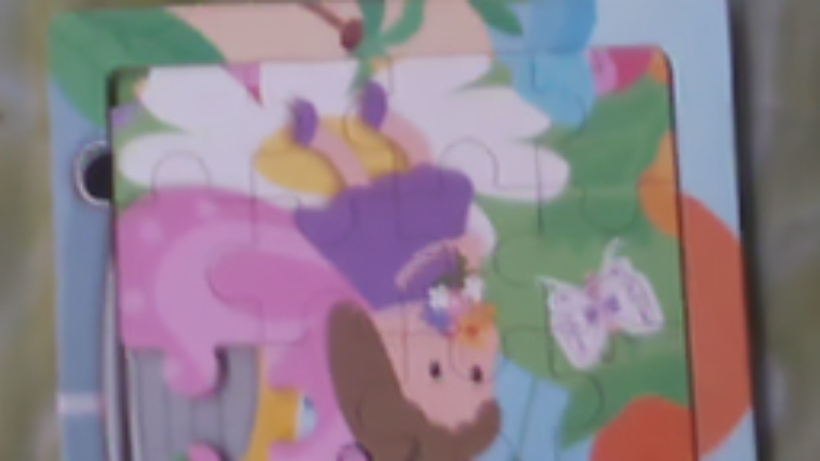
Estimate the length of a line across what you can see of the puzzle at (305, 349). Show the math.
Physical size ≈ 14.4 cm
Endpoints: (62, 359), (744, 332)
Size in the image = √((744 - 62)² + (359 - 332)²) = 683 px
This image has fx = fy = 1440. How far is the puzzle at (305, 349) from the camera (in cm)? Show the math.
Depth = focal length × physical size / size in the image = 1440 × 14.4 / 683 = 30.4 cm
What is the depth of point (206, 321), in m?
0.305
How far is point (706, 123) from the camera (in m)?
0.309
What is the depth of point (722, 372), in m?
0.305
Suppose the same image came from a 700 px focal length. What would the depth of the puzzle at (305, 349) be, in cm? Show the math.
Depth = focal length × physical size / size in the image = 700 × 14.4 / 683 = 14.8 cm
